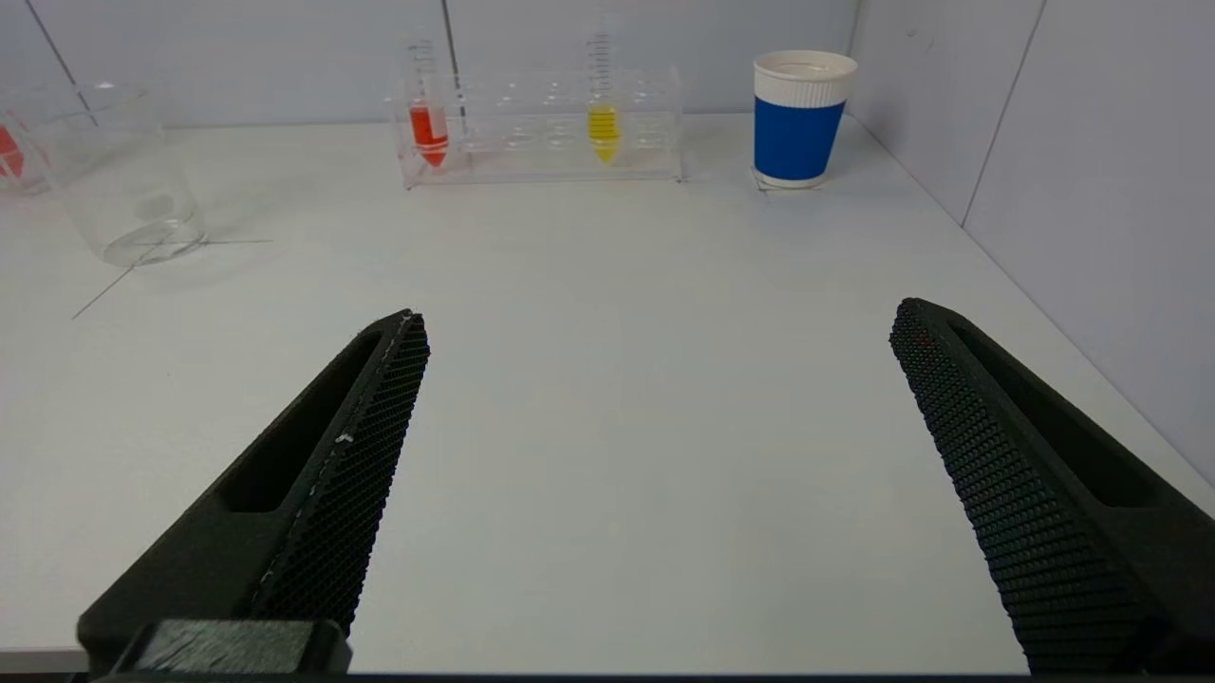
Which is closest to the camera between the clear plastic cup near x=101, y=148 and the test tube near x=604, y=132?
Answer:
the clear plastic cup
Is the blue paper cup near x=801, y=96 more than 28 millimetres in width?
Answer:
yes
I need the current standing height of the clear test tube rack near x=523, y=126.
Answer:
about 51 millimetres
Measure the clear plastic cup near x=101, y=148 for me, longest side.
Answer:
about 130 millimetres
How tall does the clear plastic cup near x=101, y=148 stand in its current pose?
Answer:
about 105 millimetres
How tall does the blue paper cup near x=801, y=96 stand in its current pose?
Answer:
about 90 millimetres
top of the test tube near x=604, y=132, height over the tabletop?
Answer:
about 80 millimetres
